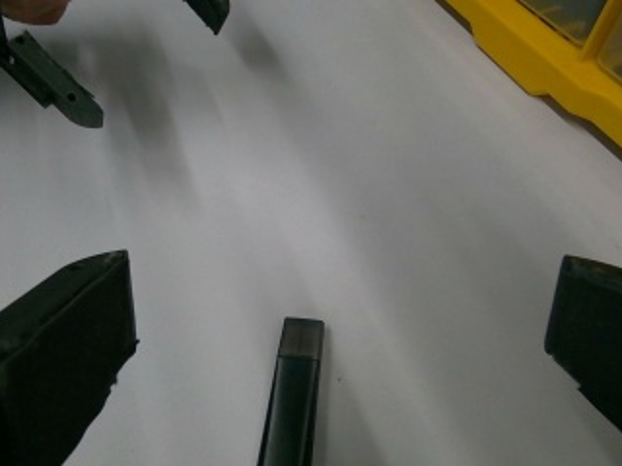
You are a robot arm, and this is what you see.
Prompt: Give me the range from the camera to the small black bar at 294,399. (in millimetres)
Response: 150 millimeters

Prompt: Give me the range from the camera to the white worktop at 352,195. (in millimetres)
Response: 202 millimeters

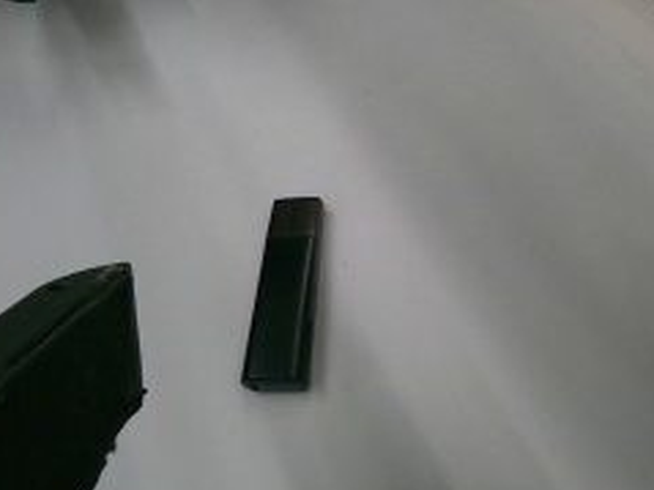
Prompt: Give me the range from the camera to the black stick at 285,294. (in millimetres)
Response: 170 millimeters

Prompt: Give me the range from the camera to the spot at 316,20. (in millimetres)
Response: 248 millimeters

